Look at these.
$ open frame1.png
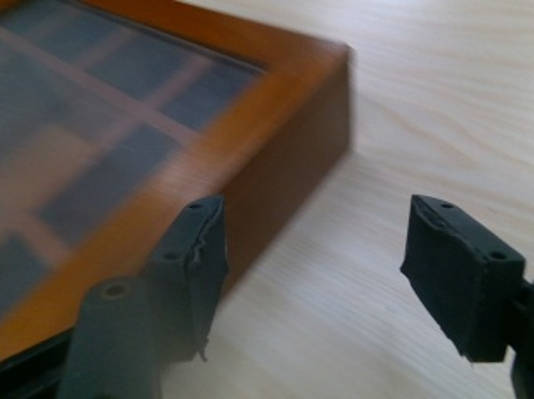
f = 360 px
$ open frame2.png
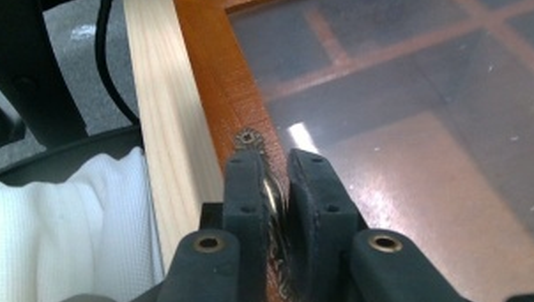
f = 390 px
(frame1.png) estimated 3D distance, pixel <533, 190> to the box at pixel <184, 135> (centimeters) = 16.3
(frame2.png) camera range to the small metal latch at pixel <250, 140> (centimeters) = 16.4
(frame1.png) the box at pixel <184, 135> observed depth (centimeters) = 16.1
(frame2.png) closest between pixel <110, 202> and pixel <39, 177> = pixel <110, 202>
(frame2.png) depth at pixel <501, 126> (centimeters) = 18.8
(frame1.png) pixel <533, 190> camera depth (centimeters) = 16.3
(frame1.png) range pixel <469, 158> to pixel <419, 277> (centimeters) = 11.9
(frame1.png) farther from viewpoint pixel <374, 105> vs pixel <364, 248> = pixel <374, 105>
